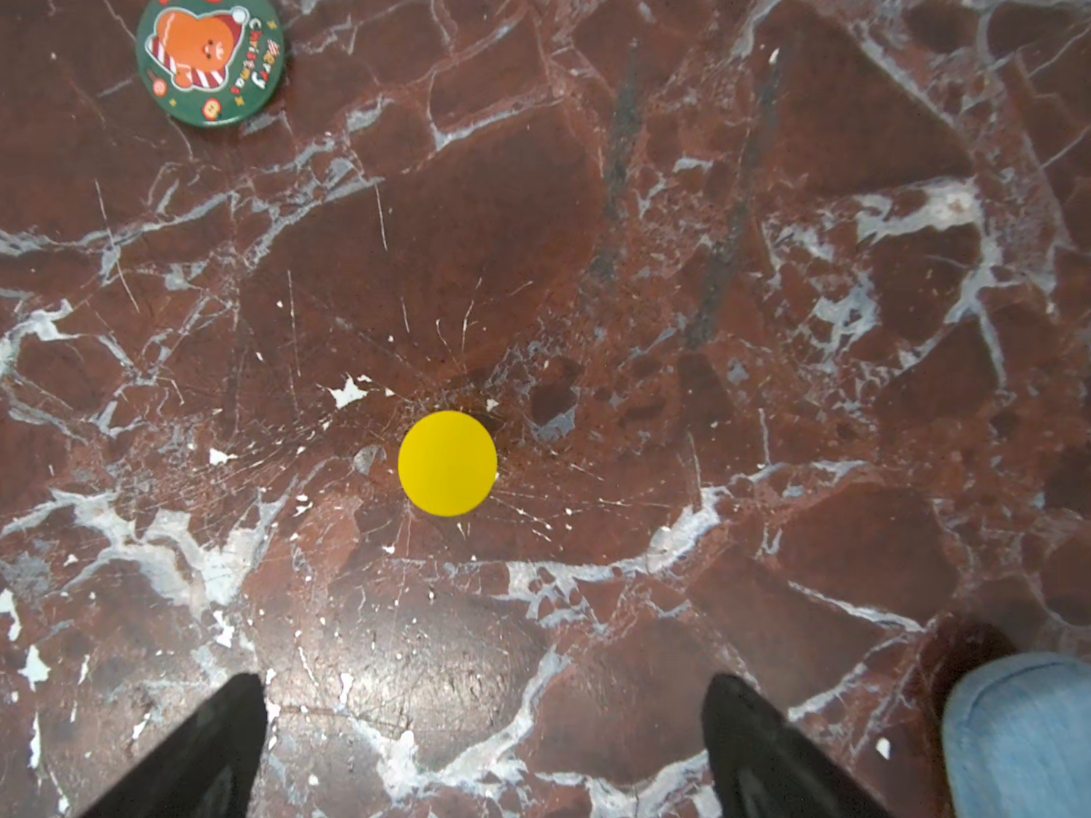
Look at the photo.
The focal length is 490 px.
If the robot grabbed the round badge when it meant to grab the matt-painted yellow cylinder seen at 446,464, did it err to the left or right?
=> left
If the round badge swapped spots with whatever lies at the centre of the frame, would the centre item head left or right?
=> left
